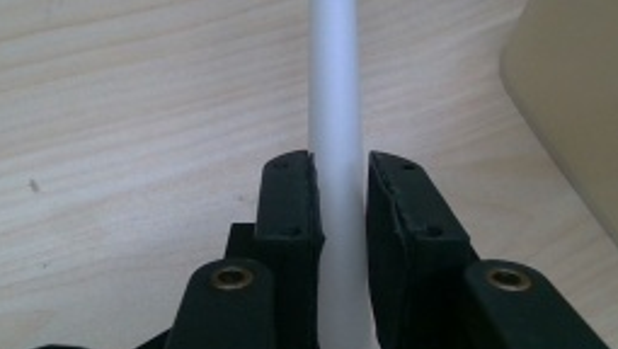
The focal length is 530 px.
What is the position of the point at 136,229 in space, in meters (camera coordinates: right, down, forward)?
(-0.056, 0.018, 0.169)

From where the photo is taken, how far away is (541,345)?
0.06 m

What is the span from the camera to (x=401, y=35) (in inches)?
8.32

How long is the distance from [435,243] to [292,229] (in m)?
0.02

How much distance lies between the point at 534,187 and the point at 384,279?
114 millimetres

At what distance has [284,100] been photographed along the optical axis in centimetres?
19.4

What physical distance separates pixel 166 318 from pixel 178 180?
4.6 centimetres

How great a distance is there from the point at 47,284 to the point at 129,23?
106 millimetres

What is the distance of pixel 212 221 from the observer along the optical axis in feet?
0.56

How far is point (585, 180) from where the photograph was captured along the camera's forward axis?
17.9cm

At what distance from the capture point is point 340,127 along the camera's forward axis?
4.83 inches

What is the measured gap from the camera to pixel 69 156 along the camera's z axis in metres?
0.18

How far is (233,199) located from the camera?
176 millimetres

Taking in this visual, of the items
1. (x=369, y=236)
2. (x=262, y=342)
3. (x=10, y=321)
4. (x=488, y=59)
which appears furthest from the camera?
(x=488, y=59)

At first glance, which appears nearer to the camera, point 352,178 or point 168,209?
point 352,178

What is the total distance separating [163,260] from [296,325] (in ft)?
0.31

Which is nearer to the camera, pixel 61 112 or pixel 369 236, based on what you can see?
pixel 369 236

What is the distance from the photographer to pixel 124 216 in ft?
0.56

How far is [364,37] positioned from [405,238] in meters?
0.14

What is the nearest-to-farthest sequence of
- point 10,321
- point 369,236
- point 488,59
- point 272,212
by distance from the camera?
point 272,212
point 369,236
point 10,321
point 488,59

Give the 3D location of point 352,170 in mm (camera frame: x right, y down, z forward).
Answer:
(10, -1, 118)

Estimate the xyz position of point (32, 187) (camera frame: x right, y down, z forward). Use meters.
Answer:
(-0.093, 0.004, 0.173)
